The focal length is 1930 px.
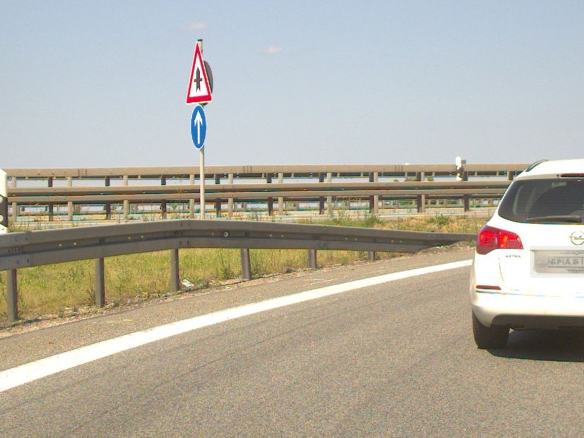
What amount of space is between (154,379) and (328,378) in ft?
3.79

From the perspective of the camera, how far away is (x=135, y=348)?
13.9 metres

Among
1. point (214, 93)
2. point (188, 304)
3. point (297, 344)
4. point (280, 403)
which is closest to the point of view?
point (280, 403)

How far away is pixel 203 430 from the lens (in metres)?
10.4

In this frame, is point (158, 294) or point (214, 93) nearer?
point (158, 294)

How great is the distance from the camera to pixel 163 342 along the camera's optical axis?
14.3m

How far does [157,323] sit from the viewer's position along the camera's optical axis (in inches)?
614

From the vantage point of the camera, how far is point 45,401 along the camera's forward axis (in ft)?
36.1

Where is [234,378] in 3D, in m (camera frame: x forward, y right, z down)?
(12.32, -0.37, 1.01)

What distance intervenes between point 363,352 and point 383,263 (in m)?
9.23

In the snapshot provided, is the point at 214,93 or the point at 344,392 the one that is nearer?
the point at 344,392

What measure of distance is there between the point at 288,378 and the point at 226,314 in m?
4.04

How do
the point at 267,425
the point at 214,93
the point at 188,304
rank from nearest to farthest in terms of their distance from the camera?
the point at 267,425, the point at 188,304, the point at 214,93

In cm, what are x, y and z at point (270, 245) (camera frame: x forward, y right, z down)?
(2296, -26, 32)

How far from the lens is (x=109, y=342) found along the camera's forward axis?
14181 millimetres

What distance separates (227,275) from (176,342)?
7.49 meters

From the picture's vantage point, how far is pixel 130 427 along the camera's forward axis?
1024 cm

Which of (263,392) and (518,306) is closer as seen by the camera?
(263,392)

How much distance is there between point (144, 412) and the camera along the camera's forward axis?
34.9ft

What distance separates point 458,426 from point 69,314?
646 centimetres

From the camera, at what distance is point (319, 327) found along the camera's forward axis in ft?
51.7

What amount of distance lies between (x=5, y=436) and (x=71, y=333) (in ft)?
16.1

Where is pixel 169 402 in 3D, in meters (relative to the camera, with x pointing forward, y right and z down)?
(11.11, -0.71, 1.05)
